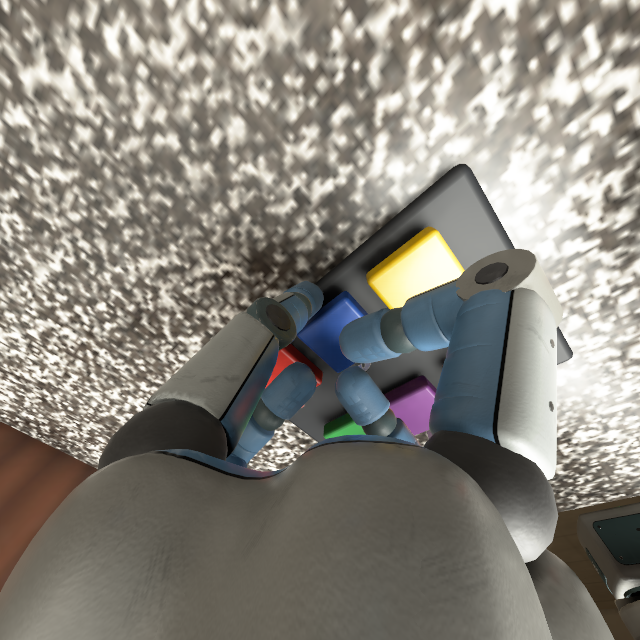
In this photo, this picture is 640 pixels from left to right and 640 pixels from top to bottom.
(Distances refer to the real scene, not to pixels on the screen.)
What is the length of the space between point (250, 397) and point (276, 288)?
0.399 ft

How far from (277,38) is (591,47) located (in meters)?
0.137

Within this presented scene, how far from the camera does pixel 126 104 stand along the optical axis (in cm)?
13.1

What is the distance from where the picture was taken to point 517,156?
0.127m

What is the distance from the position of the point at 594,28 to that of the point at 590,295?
134 mm

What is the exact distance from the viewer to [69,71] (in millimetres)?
126

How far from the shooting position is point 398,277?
13.5 cm

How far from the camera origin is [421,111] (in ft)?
0.398

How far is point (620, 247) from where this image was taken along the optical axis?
14.3cm

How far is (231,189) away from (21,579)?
6.36 inches

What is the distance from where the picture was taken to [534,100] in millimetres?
116

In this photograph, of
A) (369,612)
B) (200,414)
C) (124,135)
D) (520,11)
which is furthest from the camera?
(124,135)

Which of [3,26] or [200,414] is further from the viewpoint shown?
[3,26]

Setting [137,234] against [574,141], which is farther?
[137,234]

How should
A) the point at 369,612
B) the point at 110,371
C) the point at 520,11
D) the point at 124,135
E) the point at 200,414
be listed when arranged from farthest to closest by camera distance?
the point at 110,371, the point at 124,135, the point at 520,11, the point at 200,414, the point at 369,612

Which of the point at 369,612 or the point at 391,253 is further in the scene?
the point at 391,253

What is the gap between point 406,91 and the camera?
0.387ft

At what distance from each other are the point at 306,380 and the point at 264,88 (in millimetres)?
148

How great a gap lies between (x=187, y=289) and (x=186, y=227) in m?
0.046

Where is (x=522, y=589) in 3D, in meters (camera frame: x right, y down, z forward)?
(0.021, 0.029, 0.026)

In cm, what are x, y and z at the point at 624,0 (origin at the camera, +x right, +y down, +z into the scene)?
(12.2, -12.8, 9.9)

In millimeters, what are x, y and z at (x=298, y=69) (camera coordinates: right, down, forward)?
(-10, -120, 118)

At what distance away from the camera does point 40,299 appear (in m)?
0.202
